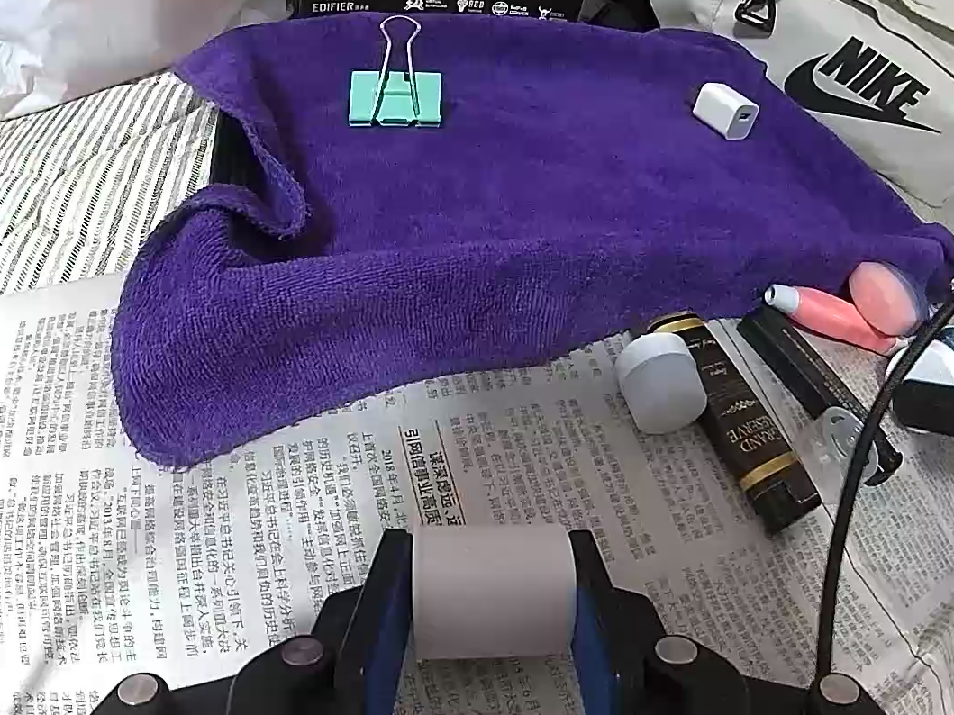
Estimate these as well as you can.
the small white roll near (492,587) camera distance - 9.7 cm.
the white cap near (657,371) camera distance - 14.7 cm.
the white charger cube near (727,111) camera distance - 26.7 cm.
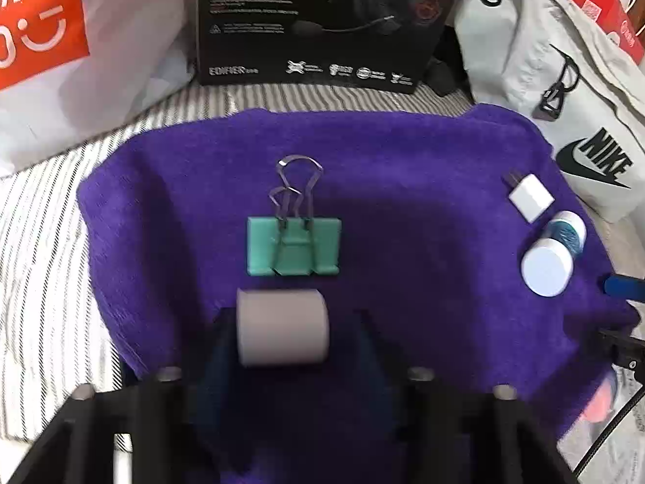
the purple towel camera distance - 16.1 cm.
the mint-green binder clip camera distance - 13.2 cm.
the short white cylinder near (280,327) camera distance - 10.0 cm.
